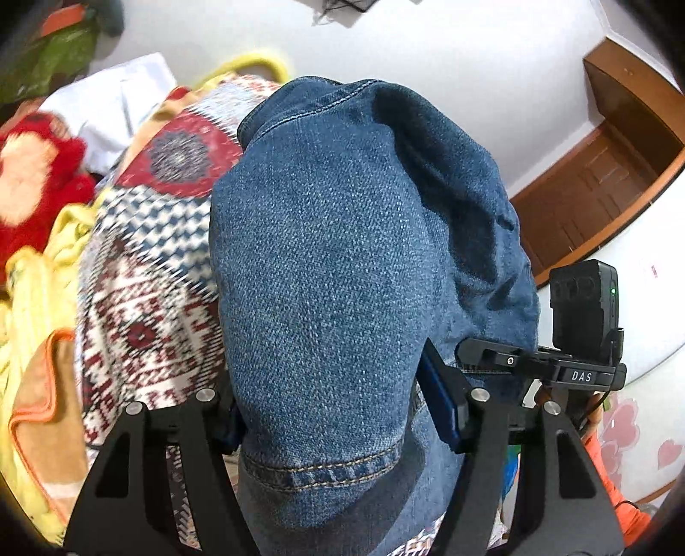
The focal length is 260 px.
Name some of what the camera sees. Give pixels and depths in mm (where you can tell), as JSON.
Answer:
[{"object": "patterned quilt", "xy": [141, 273], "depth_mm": 243}, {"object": "red plush toy", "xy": [38, 183]}, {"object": "wooden door", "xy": [600, 183]}, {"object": "white pillow", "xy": [111, 111]}]

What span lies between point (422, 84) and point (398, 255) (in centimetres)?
156.5

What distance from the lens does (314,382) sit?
73 mm

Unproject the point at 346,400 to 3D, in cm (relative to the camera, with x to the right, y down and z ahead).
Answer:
(0.1, 3.9, 7.5)

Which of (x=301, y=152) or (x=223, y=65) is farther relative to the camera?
(x=223, y=65)

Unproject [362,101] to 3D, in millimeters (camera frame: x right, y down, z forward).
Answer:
(8, -75, 95)

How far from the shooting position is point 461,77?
3.579 feet

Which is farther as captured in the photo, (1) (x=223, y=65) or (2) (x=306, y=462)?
(1) (x=223, y=65)

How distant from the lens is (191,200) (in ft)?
0.99

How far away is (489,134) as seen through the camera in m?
1.46

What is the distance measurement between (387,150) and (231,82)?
0.60 m

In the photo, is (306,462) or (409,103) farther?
(409,103)

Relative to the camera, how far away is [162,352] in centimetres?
23.0

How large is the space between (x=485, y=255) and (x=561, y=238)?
2092 millimetres

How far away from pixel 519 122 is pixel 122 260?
2.17m

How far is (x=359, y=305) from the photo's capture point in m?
0.08

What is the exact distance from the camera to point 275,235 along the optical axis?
0.262ft

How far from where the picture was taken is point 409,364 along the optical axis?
87mm
